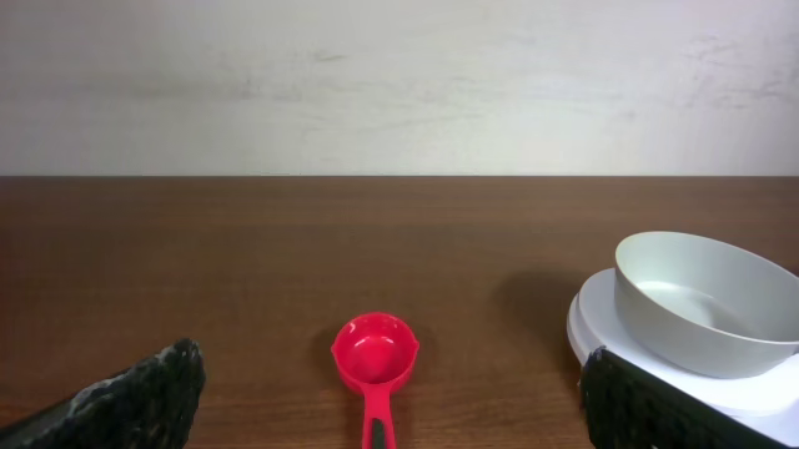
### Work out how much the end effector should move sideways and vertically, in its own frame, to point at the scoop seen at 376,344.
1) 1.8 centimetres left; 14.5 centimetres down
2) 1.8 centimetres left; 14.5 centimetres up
1

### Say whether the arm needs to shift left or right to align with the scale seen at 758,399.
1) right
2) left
1

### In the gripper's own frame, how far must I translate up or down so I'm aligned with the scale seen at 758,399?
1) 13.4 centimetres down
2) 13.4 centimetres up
1

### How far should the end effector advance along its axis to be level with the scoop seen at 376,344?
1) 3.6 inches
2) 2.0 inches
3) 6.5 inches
3

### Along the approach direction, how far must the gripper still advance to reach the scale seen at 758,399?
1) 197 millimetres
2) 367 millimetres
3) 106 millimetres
3

